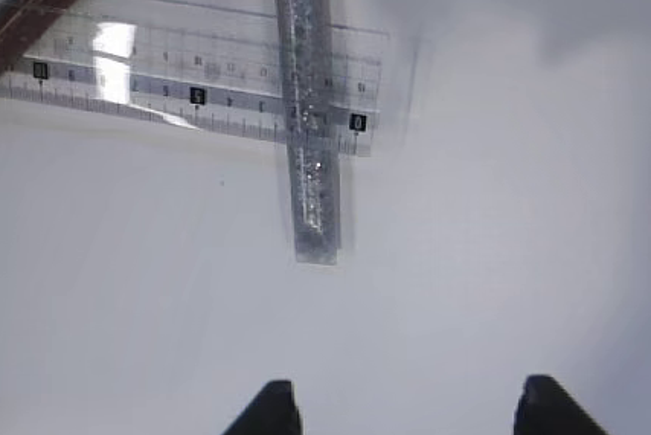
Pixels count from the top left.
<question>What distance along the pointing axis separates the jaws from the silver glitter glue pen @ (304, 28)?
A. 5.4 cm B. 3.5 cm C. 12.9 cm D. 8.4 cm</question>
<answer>C. 12.9 cm</answer>
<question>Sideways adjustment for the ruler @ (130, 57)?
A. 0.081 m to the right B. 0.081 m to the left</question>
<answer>B. 0.081 m to the left</answer>
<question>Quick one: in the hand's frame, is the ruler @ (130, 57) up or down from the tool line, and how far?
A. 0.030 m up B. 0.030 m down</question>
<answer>A. 0.030 m up</answer>
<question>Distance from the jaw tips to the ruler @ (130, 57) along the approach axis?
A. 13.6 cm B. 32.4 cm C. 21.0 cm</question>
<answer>A. 13.6 cm</answer>
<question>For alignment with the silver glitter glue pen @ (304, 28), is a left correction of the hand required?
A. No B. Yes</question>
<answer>B. Yes</answer>
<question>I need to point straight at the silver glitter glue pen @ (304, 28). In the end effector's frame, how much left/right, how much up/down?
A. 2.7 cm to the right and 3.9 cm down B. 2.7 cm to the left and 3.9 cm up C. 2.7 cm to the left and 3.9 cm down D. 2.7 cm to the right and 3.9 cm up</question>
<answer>B. 2.7 cm to the left and 3.9 cm up</answer>
